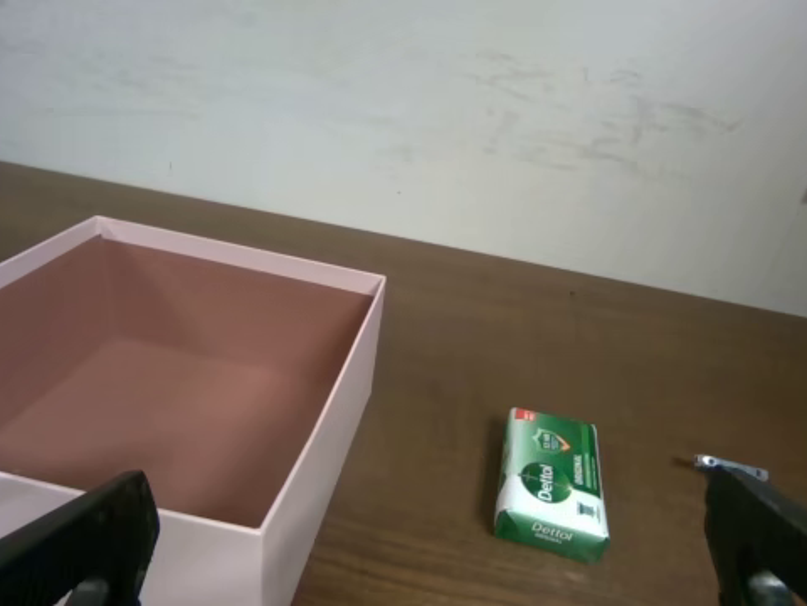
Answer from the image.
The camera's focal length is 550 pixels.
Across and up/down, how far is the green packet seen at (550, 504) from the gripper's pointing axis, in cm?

6.9 cm to the right; 14.4 cm down

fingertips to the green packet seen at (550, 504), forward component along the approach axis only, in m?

0.145 m

